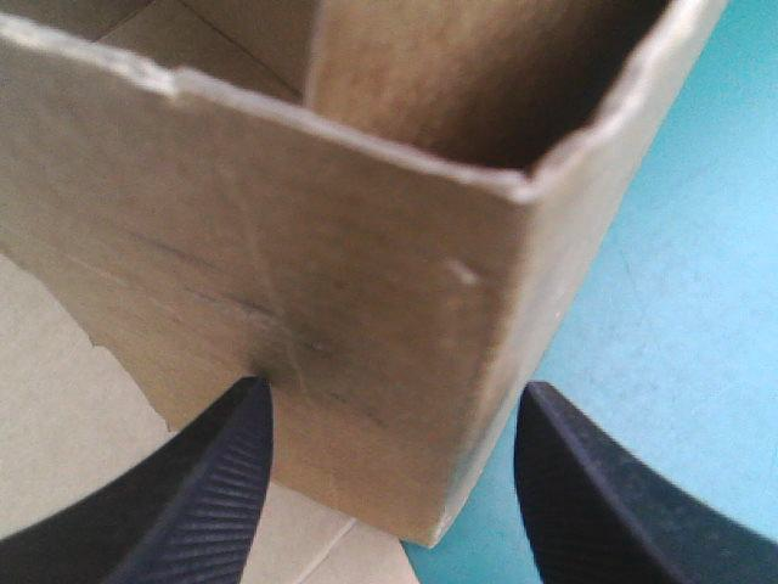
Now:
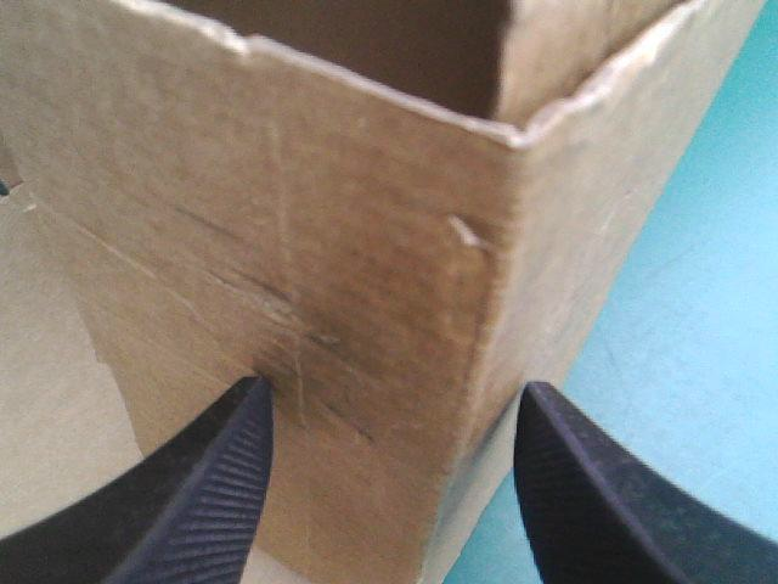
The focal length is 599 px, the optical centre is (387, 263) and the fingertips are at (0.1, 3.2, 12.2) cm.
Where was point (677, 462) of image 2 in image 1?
[688, 374]
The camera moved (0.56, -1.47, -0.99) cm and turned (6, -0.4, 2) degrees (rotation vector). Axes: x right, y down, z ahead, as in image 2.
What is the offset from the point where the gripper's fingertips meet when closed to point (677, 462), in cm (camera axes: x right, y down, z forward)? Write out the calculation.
Same point in image 1: (688, 374)
Lens distortion: small
Without the rotation = (688, 374) rotated by (-6, 0.4, -2) degrees = (706, 430)
Shift in y = 430 - 462 = -32 px
Pixels from centre = 430 - 263 = 167 px
Depth = (focal length * move down - pixels from centre * move ahead) / shift = (599 * (-1.47) - 167 * (-0.99)) / (-32) = (-880.53 - (-165.33)) / (-32) = -715.2 / (-32) = 22.4 cm
Right of the camera: about 10.7 cm
Down from the camera: about 7.4 cm
Offset = (right, down, depth) - fingertips = (10.7, 7.4, 22.4) - (0.1, 3.2, 12.2) = (10.6, 4.2, 10.2) cm
Would the fingertips close on that exact spot? no
